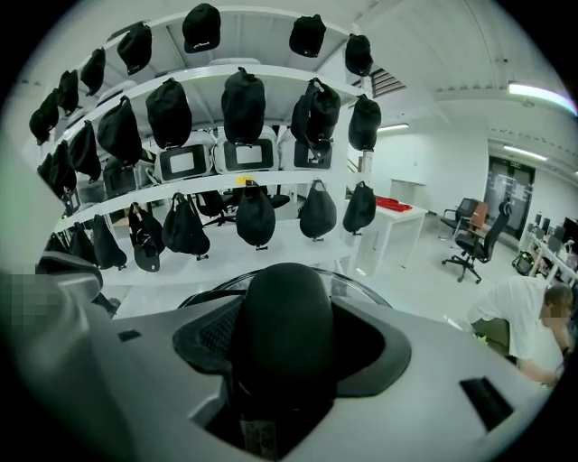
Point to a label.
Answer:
[258, 439]

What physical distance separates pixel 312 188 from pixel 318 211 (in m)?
0.10

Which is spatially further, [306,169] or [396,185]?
[396,185]

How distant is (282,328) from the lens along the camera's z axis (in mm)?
77

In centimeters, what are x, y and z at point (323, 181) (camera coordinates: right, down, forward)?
(15.2, -20.1, 53.8)

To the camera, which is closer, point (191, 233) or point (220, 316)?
point (220, 316)

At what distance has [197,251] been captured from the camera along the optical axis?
0.46 metres

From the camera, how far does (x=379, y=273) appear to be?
1365 millimetres

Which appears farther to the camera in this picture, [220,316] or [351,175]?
[351,175]

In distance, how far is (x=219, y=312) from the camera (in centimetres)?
7.2

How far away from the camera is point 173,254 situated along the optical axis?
0.64m

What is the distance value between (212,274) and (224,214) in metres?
1.74

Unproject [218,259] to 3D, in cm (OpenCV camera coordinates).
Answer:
(-35.3, 15.0, 64.5)

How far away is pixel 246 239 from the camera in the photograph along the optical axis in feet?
1.67

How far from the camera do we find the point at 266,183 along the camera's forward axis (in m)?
0.48

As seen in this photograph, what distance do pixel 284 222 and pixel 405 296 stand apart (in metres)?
1.41

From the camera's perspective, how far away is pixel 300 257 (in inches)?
27.12

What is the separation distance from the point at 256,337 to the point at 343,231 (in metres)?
0.85
